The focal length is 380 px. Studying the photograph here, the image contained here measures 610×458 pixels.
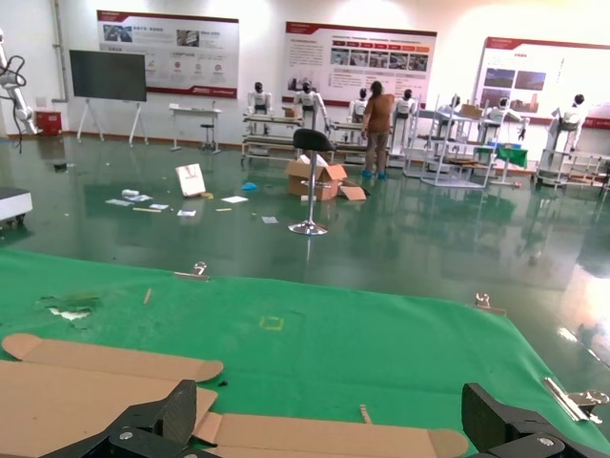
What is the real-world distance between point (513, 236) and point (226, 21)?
15.903ft

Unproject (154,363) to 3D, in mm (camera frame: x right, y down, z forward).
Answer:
(-210, 182, 513)

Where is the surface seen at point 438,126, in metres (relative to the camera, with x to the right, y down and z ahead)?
(1.844, -1.469, 5.204)

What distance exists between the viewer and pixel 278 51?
542.9 centimetres

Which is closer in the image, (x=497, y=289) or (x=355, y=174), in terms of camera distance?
(x=497, y=289)

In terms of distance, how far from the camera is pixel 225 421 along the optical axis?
1.397 feet

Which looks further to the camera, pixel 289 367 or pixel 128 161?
pixel 128 161

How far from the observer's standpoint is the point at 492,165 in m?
5.199

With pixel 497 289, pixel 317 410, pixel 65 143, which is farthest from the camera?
pixel 65 143

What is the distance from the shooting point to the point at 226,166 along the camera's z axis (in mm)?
5415

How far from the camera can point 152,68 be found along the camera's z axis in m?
5.819

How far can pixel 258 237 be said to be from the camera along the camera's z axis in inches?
123.70

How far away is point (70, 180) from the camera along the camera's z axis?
4.260m

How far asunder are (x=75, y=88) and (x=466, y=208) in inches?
243.15

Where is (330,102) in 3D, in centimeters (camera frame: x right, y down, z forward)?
(34.4, -191.0, 553.1)

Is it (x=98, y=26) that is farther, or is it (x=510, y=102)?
(x=98, y=26)

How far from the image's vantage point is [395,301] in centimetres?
73.5

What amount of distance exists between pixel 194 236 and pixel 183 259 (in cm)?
43.0

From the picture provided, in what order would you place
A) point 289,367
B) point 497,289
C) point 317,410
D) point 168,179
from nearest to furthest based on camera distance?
point 317,410
point 289,367
point 497,289
point 168,179

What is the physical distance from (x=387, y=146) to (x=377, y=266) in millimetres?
3149

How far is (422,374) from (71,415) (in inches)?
17.27

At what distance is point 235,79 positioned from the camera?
18.786 feet

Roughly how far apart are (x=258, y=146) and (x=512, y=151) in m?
3.713
